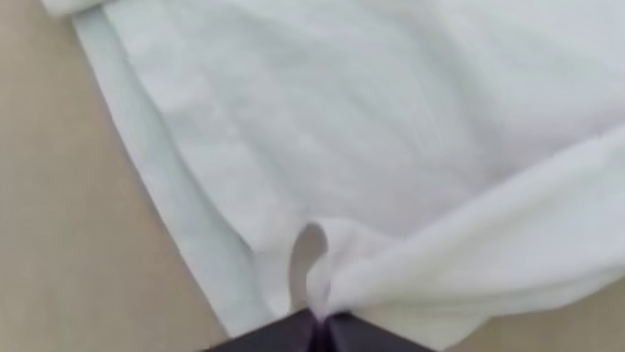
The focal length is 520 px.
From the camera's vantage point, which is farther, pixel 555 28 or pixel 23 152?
pixel 555 28

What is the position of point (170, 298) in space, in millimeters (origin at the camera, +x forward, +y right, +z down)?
(177, -50, 43)

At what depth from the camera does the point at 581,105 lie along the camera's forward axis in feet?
0.675

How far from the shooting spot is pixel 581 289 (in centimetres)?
17.6

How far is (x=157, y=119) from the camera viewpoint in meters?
0.176

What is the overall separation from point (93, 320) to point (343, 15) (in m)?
0.144

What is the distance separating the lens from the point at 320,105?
187mm

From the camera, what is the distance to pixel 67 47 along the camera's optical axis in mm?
170

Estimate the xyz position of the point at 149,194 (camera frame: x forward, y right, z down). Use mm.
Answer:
(176, -57, 6)

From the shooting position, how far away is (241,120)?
0.182 metres

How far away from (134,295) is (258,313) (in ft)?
0.148

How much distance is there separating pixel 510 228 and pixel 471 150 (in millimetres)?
46

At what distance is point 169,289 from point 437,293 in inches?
3.63

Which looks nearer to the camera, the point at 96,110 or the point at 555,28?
the point at 96,110

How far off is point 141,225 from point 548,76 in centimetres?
17.3

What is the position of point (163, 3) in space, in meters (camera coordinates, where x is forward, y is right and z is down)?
(0.177, -0.054, -0.062)

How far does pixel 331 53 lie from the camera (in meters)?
0.188

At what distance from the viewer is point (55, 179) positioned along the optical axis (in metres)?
0.169

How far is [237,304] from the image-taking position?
0.181 m

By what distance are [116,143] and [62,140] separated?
2.0 cm
